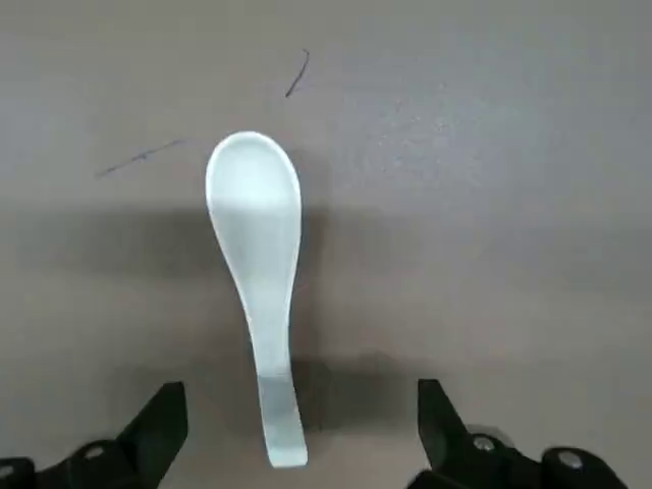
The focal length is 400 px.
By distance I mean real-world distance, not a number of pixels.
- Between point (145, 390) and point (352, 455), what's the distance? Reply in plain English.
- The 3D distance between point (145, 390) and point (352, 455) comes to 10.0cm.
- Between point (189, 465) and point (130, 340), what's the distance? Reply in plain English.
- The 3D distance between point (189, 465) and point (130, 340) comes to 6.5cm.
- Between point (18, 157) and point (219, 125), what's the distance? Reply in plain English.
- The 3D distance between point (18, 157) and point (219, 125) comes to 8.7cm.
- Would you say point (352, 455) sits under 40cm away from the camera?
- Yes.
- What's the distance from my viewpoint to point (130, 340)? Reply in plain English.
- Measured from the camera, point (130, 340) is 17.7cm away.
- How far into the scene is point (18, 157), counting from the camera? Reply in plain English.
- Point (18, 157) appears at a camera distance of 16.7cm.
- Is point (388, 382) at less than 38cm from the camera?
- Yes.
